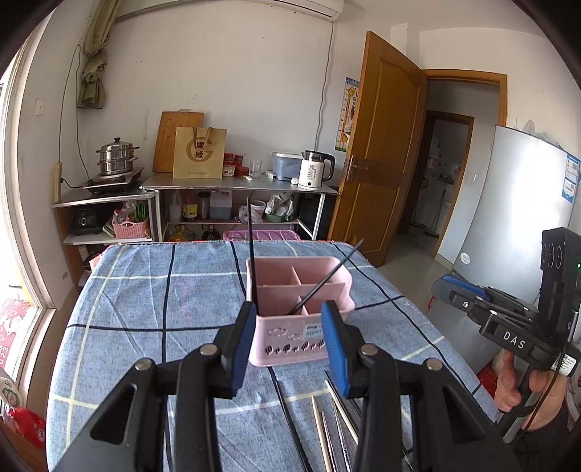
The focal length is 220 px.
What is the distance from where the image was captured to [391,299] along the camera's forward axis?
0.50 meters

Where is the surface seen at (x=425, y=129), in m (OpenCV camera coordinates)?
(1.969, -1.717, 2.409)

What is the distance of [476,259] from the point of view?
75.2 centimetres

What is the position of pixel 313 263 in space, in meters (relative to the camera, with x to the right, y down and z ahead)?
(0.041, 0.021, 0.355)

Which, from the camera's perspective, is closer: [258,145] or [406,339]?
[406,339]

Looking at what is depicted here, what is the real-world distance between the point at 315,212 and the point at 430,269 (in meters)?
1.76

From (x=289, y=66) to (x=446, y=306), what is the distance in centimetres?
187.2

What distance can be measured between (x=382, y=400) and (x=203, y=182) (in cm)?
129.7

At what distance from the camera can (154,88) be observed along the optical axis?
40.26 inches

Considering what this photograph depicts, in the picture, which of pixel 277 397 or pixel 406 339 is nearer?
pixel 277 397

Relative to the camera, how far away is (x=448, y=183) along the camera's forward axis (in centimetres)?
307.0

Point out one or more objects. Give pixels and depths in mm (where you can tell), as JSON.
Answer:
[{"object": "kettle", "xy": [314, 169], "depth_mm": 1268}, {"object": "fridge", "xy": [508, 218]}, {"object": "metal shelf", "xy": [236, 187], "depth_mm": 1153}, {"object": "pink divided caddy", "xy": [294, 338], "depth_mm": 298}, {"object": "steamer pot", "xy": [116, 156], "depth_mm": 919}, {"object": "wooden door", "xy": [378, 145], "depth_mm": 1357}]

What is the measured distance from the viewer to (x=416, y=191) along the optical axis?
2.90 metres

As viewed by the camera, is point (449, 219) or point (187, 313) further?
point (449, 219)

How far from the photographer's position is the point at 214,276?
0.48m

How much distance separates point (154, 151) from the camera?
121.7cm

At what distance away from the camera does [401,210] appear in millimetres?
1833

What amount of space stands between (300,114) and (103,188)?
143.7cm
